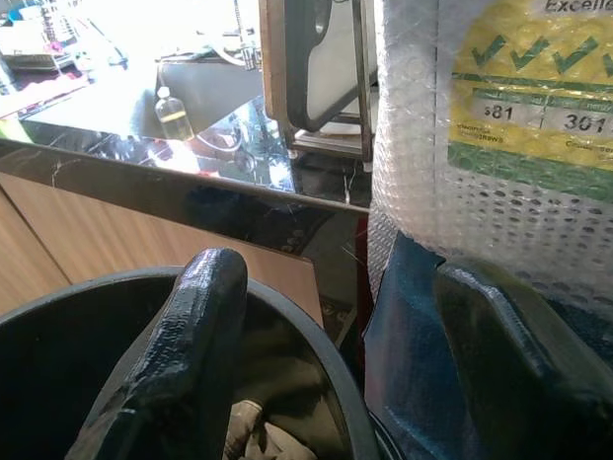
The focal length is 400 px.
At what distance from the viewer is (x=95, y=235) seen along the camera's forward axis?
0.908 metres

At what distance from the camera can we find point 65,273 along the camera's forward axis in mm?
1077

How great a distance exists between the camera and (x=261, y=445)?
0.315 meters

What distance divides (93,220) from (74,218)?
8.1cm

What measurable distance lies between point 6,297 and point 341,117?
39.40 inches

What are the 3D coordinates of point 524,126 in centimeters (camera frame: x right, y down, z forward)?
(9.0, -4.3, 16.6)

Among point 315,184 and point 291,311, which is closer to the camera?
point 291,311

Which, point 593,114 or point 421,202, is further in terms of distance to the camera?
point 421,202

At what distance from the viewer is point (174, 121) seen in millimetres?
872

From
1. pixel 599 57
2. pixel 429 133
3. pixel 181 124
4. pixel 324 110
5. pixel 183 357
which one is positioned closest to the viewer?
pixel 183 357

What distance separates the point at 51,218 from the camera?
98.1 cm

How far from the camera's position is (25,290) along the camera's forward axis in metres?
1.024

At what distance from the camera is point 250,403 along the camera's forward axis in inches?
12.69

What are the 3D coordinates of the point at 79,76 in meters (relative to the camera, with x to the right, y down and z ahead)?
(-0.661, -0.447, 1.165)

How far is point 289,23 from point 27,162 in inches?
31.36

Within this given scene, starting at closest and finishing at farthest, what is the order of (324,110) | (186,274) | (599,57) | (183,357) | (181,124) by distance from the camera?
(183,357), (186,274), (599,57), (324,110), (181,124)

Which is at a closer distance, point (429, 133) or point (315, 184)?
point (429, 133)

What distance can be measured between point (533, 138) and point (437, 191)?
0.059m

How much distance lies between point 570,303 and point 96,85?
1.199 m

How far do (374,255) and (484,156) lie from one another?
0.722ft

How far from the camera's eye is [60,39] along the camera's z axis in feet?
3.915

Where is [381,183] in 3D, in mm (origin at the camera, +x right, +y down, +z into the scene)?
(48, -31, 262)

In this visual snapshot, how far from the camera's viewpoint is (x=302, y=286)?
55.4cm
